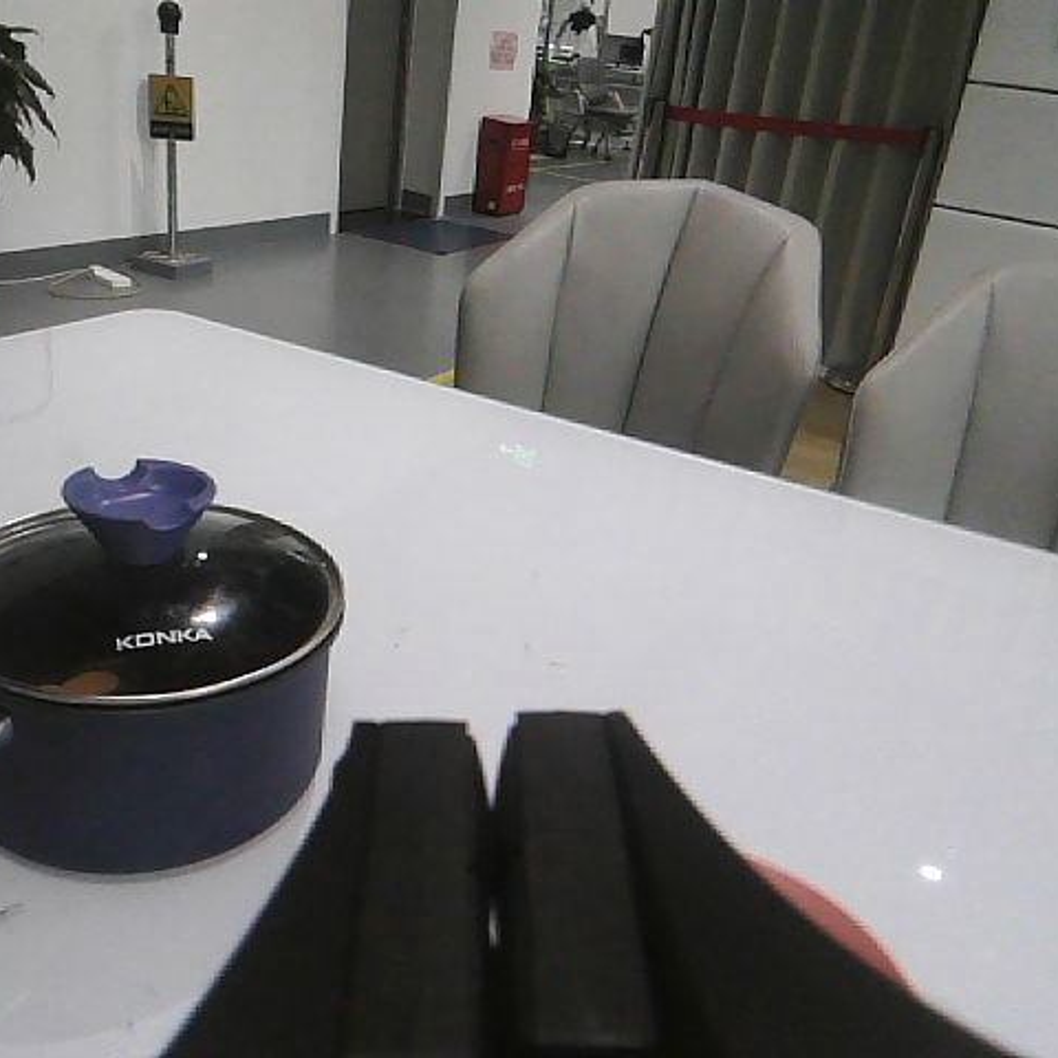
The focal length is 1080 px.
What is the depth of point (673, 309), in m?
1.44
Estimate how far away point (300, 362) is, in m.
1.08
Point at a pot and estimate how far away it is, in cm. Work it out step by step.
Location: (131, 640)
Edges: (12, 850), (113, 480)
Size in the image = √((113 - 12)² + (850 - 480)²) = 384 px
True size ≈ 15.1 cm
Distance from the camera = focal length · true size / size in the image = 1080 · 15.1 / 384 = 42.5 cm
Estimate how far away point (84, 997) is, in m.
0.38
